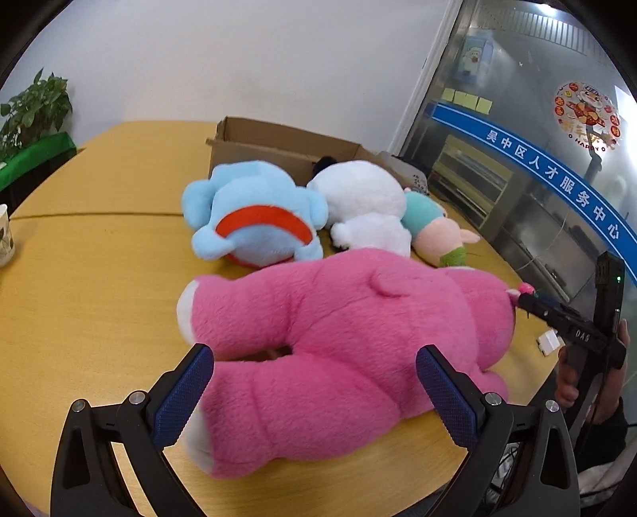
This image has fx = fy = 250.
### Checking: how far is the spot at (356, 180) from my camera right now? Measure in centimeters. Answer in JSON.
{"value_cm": 33.9}

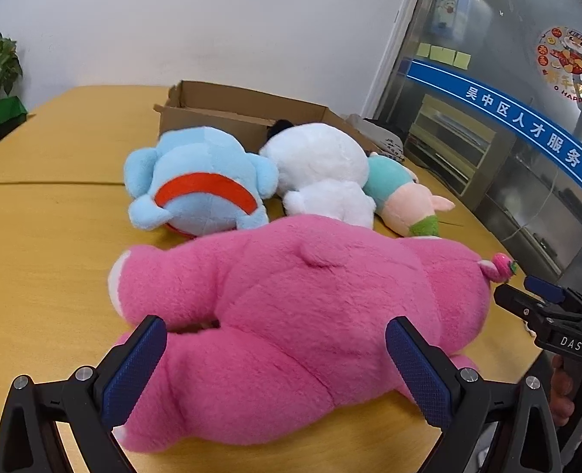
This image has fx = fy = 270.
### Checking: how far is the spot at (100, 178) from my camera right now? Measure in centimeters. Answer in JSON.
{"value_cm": 33.2}

